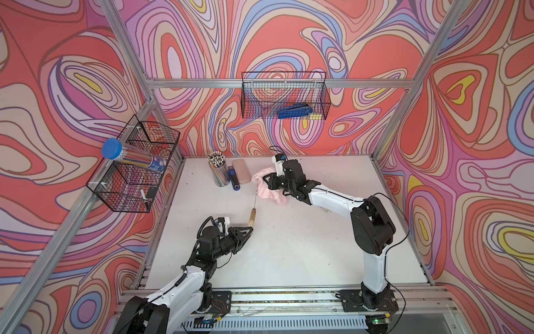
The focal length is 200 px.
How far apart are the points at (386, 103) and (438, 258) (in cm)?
72.2
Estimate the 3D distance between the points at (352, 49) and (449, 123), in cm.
46.4
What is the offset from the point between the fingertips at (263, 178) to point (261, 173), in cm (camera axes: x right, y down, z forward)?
-1.2, -2.5, -2.1
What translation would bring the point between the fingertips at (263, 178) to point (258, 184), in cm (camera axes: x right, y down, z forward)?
-2.2, 2.4, -1.3
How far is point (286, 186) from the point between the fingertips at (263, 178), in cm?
15.8
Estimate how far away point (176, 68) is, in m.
0.873
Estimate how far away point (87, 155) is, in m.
0.633
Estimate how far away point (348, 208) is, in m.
0.551
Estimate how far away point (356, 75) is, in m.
0.910
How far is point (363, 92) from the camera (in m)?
0.975
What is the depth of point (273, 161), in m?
0.848
